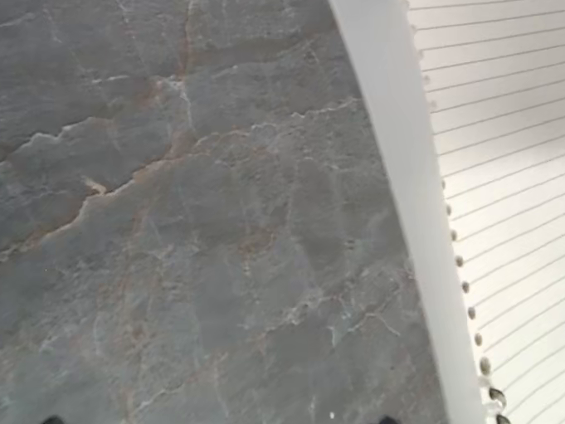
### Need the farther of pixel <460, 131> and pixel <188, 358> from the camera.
pixel <460, 131>

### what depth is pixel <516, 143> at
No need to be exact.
26 cm

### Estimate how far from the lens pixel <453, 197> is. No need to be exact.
24 cm

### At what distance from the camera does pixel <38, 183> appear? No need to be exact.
15 cm

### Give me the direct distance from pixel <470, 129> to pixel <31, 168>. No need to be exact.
18 cm

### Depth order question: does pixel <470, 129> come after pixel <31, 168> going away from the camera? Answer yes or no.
yes

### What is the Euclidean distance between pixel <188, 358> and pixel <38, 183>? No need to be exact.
7 cm

